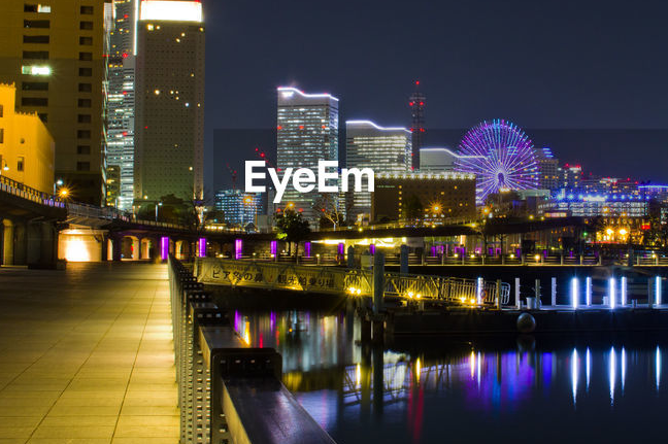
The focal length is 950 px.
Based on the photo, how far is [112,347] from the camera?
19723 mm

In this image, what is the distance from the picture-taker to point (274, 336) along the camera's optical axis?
57.4 meters

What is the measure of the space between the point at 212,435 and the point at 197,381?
224 cm

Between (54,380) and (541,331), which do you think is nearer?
(54,380)

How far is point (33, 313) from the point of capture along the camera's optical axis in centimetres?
2779

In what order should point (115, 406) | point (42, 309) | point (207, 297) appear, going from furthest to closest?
point (42, 309)
point (115, 406)
point (207, 297)

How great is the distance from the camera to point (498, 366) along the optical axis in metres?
45.4

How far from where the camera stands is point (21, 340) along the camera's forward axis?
20.7 metres

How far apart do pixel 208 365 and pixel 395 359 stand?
136 ft

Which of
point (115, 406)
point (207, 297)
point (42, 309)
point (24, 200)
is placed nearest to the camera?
point (207, 297)

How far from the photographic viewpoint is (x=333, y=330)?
60.8 metres

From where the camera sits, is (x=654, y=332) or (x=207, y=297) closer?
(x=207, y=297)

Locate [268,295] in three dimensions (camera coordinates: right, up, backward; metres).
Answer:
(-5.24, -5.92, -78.56)

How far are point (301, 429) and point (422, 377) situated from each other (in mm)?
39058

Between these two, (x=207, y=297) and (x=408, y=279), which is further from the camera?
(x=408, y=279)

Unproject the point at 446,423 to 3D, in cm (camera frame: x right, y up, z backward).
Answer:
(387, -688, -3266)

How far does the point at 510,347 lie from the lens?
169ft

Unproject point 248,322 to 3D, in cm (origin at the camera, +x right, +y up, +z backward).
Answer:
(-568, -681, -6558)

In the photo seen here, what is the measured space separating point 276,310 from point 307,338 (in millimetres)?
19552

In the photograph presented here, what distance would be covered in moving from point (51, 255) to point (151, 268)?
7345 mm

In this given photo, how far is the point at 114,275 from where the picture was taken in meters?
57.4

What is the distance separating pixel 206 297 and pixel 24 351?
959 centimetres

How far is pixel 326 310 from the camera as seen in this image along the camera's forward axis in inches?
2936
